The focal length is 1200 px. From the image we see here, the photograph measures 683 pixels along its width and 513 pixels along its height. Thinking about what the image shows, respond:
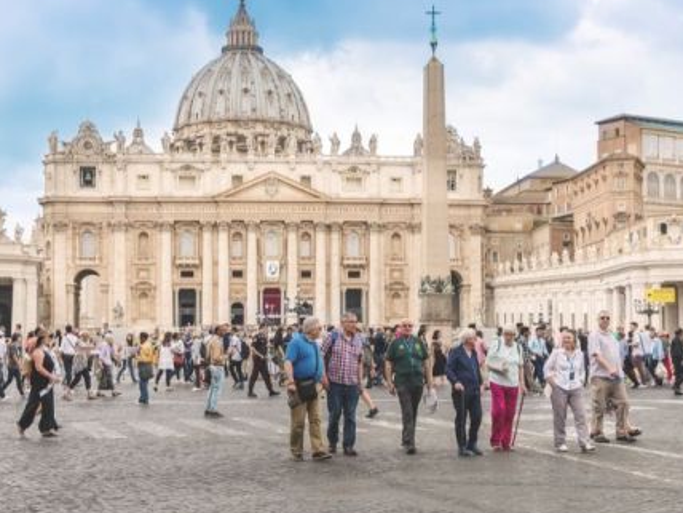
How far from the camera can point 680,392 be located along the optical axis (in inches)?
1037

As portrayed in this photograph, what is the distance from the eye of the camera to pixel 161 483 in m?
10.7

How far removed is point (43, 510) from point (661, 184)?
71551 mm

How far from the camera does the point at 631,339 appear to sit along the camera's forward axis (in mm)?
30150

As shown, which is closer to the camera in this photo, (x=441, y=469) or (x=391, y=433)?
(x=441, y=469)

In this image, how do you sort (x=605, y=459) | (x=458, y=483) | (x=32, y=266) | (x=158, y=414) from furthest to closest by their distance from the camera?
(x=32, y=266) > (x=158, y=414) > (x=605, y=459) > (x=458, y=483)

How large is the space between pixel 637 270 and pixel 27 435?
45.4 m

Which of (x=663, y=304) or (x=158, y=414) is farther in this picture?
(x=663, y=304)

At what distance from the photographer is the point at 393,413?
19790 millimetres

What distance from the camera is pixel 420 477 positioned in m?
11.4

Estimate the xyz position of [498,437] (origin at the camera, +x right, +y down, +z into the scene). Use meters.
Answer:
(1.78, 2.05, 13.85)

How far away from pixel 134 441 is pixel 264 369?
10962 millimetres

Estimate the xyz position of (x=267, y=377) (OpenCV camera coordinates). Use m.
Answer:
(-1.57, 2.55, 25.36)

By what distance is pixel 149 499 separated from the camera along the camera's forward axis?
9.74 meters

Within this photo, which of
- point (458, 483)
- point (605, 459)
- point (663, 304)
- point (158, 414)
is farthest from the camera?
point (663, 304)

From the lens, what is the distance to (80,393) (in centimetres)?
2756

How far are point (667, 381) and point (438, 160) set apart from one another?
9410mm

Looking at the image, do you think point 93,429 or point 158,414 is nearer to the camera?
point 93,429

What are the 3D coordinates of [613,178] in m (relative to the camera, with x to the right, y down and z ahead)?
(16.67, -4.81, 74.57)

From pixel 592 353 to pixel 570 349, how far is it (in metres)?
0.48

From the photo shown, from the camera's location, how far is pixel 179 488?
10419 millimetres

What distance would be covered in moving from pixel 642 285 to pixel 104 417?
137 feet

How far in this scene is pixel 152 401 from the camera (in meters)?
24.2
